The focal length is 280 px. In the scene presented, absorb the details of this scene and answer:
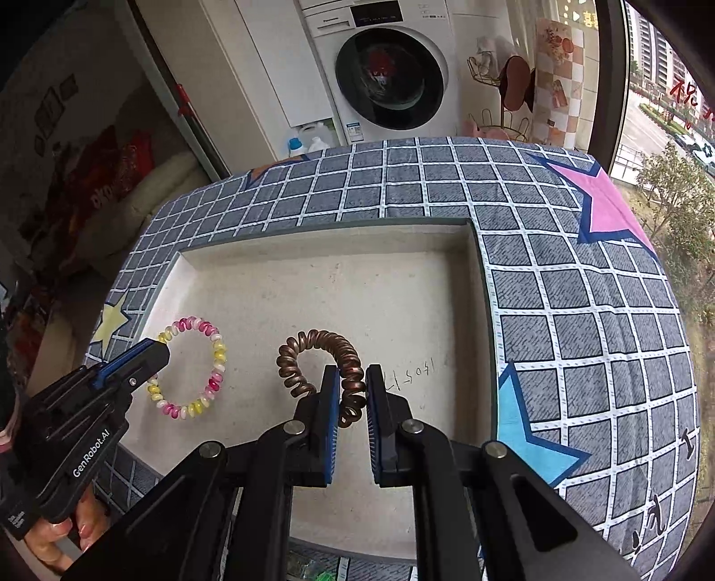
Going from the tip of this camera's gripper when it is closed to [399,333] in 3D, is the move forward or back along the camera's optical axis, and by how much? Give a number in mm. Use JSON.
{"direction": "forward", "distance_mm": 49}

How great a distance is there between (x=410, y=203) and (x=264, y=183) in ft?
0.699

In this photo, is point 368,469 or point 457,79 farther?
point 457,79

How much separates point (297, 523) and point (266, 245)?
8.58 inches

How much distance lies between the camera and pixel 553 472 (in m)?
0.105

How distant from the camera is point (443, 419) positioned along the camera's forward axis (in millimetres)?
142

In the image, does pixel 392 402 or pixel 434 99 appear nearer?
pixel 392 402

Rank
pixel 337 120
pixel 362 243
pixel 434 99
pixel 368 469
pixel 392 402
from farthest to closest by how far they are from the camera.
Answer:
pixel 337 120
pixel 434 99
pixel 362 243
pixel 368 469
pixel 392 402

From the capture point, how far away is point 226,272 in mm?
258

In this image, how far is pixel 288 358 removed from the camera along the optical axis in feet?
0.445

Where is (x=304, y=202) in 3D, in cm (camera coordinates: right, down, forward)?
(-5.0, -11.5, 29.0)

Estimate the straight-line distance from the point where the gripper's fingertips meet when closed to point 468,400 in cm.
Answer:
7.2

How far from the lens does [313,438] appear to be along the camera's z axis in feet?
0.240

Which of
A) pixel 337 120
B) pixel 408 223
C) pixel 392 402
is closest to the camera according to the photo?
pixel 392 402

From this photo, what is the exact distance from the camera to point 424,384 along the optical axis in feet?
0.512

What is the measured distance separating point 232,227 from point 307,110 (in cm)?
117.5

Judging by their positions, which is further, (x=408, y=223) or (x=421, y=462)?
(x=408, y=223)

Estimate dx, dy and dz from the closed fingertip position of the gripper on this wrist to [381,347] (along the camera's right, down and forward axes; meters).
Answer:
(0.019, -0.009, 0.047)

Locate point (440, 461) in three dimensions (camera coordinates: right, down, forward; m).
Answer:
(0.023, 0.040, 0.060)

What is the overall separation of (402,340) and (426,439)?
0.107 metres

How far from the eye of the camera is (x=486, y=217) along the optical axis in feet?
0.707

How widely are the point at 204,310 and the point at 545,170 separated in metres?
0.405

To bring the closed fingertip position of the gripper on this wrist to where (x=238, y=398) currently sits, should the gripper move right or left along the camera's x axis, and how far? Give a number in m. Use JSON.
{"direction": "left", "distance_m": 0.082}

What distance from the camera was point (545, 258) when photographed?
17.9 centimetres

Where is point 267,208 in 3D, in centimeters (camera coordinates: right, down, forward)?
(-9.9, -11.6, 30.5)

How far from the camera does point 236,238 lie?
0.770ft

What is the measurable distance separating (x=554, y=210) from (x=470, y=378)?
192mm
